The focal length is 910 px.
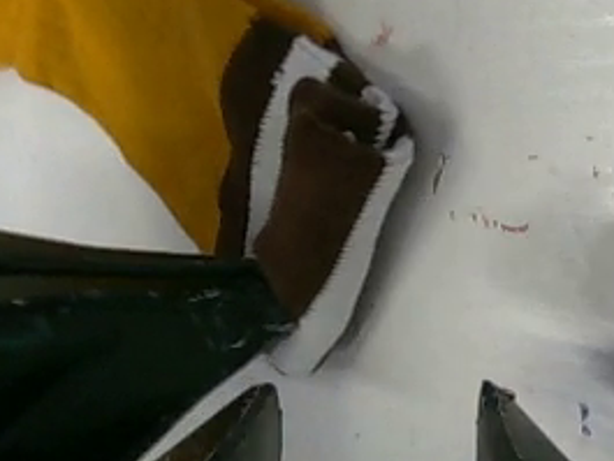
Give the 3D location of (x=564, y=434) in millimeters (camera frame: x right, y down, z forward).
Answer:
(47, 38, 162)

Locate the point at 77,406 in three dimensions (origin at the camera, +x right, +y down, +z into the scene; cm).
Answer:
(-4.8, 3.8, 19.7)

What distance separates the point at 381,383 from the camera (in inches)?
8.00

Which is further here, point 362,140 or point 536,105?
point 362,140

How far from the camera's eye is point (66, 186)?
31.7cm

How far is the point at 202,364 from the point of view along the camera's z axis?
197mm

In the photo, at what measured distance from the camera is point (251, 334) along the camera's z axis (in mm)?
195

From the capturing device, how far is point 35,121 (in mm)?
320

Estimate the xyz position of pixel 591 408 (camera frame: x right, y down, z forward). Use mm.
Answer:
(50, 31, 155)

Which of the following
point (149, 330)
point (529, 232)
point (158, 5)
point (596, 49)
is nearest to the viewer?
point (596, 49)

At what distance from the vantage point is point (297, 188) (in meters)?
0.18

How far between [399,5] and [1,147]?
0.754ft

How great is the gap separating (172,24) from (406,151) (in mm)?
75

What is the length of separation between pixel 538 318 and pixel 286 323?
5.8cm

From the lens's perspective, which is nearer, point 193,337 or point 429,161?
point 429,161

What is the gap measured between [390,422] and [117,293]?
0.221 feet

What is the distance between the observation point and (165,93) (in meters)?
0.23

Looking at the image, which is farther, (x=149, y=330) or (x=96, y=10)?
(x=96, y=10)

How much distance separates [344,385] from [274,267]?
4.1 centimetres

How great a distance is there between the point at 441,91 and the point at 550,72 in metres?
0.03

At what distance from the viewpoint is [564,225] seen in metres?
0.15

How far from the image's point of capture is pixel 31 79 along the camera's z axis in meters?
0.29

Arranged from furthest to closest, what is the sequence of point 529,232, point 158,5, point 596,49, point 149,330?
point 158,5 > point 149,330 > point 529,232 > point 596,49
